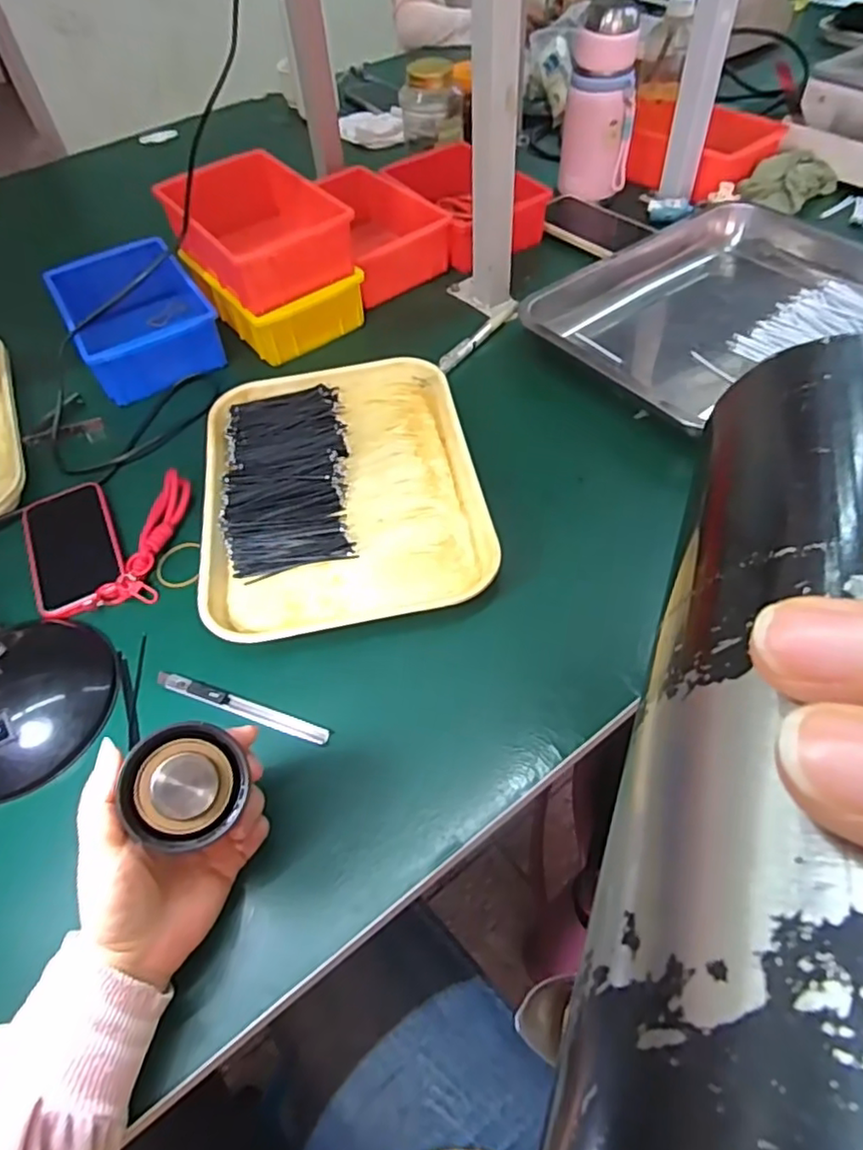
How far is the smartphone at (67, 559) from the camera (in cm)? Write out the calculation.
Edges: (55, 494), (84, 599)
True span across the view: about 9.1 cm
Span in pixels = sqrt((84 - 55)^2 + (599 - 494)^2) = 109 px
Focal length: about 640 px
Depth = focal length * true span / span in pixels = 640 * 9.1 / 109 = 53.4 cm
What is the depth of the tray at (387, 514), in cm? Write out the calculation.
Edges: (201, 545), (501, 545)
True span across the view: about 26.3 cm
Span in pixels = 501 - 201 = 300 px
Depth = focal length * true span / span in pixels = 640 * 26.3 / 300 = 56.1 cm
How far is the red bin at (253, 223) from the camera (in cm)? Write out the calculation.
Edges: (196, 263), (338, 199)
True span across the view: about 16.6 cm
Span in pixels = sqrt((338 - 196)^2 + (263 - 199)^2) = 156 px
Depth = focal length * true span / span in pixels = 640 * 16.6 / 156 = 68.1 cm
